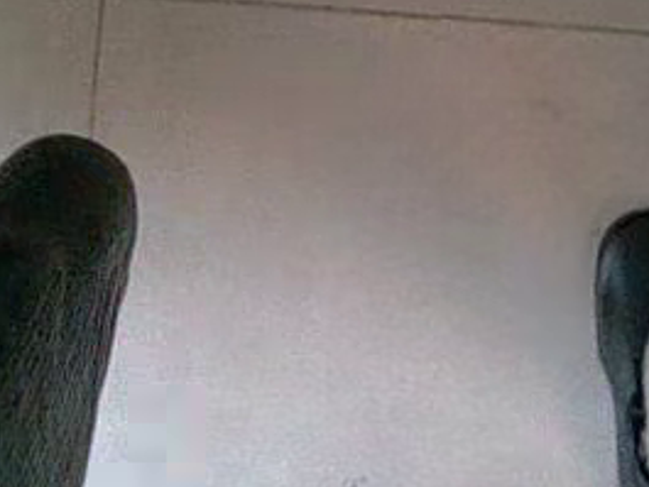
Operator: Give me the range from the camera to point column 393, row 334. Report lengths in cm. Format: JSON
Robot: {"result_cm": 64.0}
Operator: What is the distance between the camera and point column 79, row 241, in cm? Format: JSON
Robot: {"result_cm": 8.3}
Operator: depth from camera for point column 23, row 390
Report lengths in cm. Format: JSON
Robot: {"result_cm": 7.1}
Operator: am i right that point column 366, row 375 is further from camera than point column 45, row 270
Format: JSON
Robot: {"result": true}
Operator: Say whether point column 324, row 216 is located less than 100 centimeters from the camera that shot this. Format: JSON
Robot: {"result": true}
Operator: Point column 322, row 316 — depth, in cm? Format: JSON
Robot: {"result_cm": 64.8}
